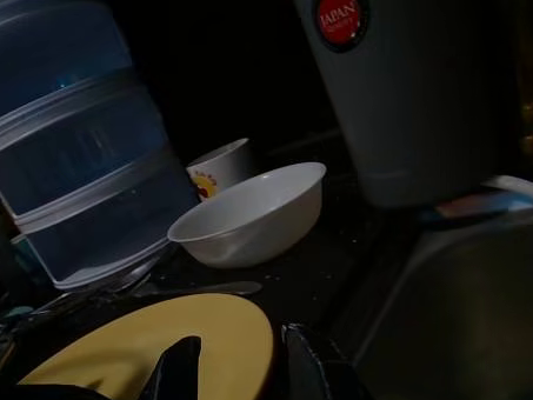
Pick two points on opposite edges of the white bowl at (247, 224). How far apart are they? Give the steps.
Physical size: about 12.5 cm
Edge pixels: (191, 255), (321, 186)
Size in the image = sqrt((321 - 191)^2 + (255 - 186)^2) = 147 px
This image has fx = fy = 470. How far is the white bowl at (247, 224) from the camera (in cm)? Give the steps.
Distance from the camera = focal length * physical size / size in the image = 470 * 12.5 / 147 = 40.0 cm
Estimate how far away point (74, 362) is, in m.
0.365
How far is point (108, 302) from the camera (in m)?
0.493
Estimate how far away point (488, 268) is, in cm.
36.3
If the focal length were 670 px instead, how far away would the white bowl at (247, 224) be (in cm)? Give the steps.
Distance from the camera = focal length * physical size / size in the image = 670 * 12.5 / 147 = 57.0 cm
